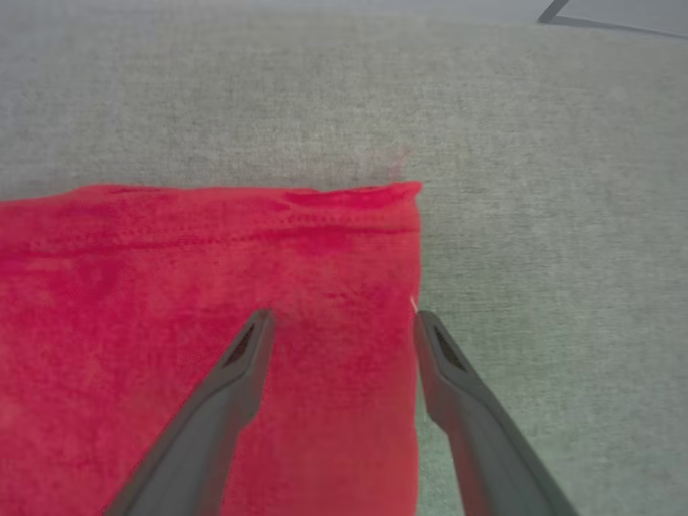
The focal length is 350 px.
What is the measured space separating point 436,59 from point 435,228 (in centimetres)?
8.5

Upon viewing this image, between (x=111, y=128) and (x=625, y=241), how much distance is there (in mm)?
233

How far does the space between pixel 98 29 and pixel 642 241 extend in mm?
267

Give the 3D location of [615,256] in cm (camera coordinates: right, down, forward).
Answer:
(12.5, -0.1, 16.3)

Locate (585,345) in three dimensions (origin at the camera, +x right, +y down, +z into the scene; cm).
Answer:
(10.4, 3.8, 15.3)

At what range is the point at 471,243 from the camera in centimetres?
15.2

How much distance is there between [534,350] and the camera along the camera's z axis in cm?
14.8

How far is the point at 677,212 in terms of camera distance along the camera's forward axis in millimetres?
175

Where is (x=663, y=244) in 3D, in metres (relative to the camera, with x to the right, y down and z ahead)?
(0.154, -0.007, 0.170)

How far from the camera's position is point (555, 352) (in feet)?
0.491

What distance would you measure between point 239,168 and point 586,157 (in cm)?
16.2

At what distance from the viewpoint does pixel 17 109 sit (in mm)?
140

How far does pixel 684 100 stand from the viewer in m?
0.189

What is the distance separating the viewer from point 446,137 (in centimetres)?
16.2

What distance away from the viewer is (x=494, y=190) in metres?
0.159

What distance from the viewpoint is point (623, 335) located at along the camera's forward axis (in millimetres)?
158

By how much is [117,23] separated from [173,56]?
0.100ft
